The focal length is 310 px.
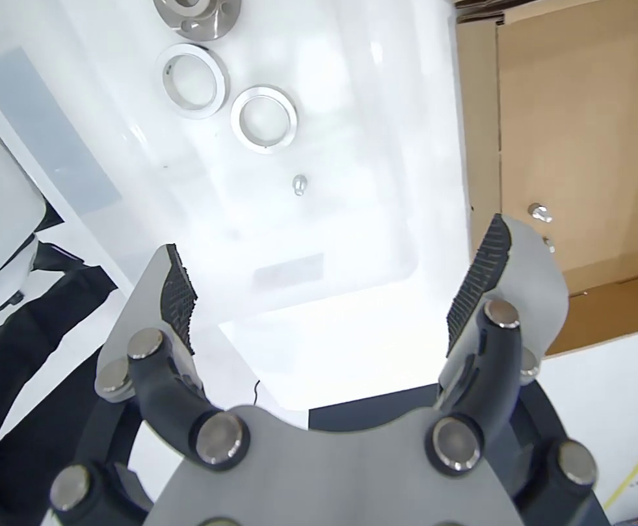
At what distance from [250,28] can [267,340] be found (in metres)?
0.325

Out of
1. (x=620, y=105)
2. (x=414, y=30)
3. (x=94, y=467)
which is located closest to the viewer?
(x=94, y=467)

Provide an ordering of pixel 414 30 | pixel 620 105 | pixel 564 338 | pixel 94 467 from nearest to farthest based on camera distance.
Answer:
pixel 94 467 → pixel 414 30 → pixel 620 105 → pixel 564 338

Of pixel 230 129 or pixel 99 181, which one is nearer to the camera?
pixel 230 129

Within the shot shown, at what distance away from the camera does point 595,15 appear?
0.586 ft

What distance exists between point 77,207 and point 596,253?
0.457 m

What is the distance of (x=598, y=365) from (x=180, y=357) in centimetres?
229.9

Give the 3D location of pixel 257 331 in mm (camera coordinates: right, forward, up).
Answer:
(-77, 391, -80)

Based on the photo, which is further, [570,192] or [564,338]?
[564,338]

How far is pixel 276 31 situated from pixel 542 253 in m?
0.215

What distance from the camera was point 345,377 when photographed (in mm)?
449

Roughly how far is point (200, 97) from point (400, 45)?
5.97 inches

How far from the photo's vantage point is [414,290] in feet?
1.138

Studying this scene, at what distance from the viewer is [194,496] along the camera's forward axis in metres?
0.056

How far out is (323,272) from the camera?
331 mm

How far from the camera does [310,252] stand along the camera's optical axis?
12.43 inches

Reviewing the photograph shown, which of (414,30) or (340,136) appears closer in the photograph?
(414,30)

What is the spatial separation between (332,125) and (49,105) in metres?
0.215

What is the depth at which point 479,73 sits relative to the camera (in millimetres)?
176

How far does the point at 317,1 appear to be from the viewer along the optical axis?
0.187m

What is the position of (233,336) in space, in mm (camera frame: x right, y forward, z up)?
(-105, 397, -87)

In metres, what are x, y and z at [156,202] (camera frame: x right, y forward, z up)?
(-0.146, 0.283, 0.054)

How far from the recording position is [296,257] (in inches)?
12.57
